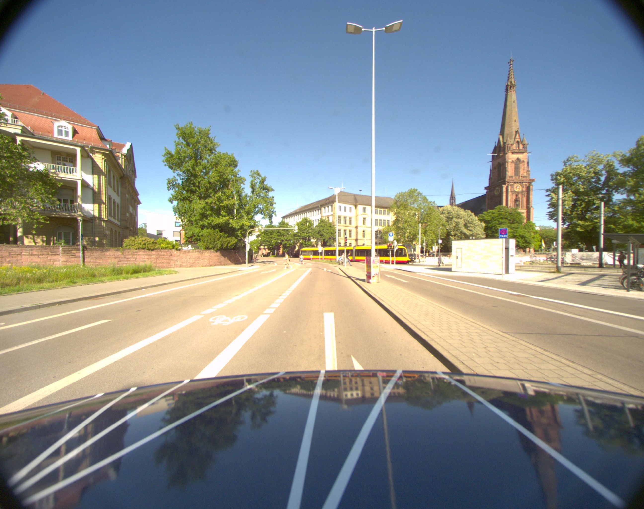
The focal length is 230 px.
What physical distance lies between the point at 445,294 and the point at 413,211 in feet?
210

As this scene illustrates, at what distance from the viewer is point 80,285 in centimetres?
1158

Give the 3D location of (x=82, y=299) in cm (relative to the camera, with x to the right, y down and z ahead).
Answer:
(-952, 169, 893)

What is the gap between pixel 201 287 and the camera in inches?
493

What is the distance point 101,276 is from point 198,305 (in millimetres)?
11503

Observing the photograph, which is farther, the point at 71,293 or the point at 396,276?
the point at 396,276

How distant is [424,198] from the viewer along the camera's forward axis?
64369 mm

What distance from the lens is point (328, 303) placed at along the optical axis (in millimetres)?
7755

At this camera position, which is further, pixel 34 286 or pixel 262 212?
pixel 262 212

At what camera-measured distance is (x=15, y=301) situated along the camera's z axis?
8404 mm

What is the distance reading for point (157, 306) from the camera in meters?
8.02

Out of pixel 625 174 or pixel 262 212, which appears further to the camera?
pixel 625 174

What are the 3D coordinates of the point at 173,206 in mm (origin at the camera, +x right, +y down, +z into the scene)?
(-22566, -7591, 34085)

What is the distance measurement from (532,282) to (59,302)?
2253cm

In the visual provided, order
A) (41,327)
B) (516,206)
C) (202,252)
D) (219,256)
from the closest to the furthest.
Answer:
(41,327) → (202,252) → (219,256) → (516,206)

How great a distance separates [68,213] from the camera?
26064mm

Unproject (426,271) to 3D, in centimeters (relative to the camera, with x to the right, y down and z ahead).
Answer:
(1002, 138, 2192)

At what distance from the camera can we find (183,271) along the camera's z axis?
22338mm

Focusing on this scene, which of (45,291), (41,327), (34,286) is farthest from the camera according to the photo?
(34,286)

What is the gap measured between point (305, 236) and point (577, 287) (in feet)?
226

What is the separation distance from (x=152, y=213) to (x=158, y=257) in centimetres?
6415

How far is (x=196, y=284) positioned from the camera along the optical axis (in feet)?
47.1

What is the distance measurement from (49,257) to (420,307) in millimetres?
28502
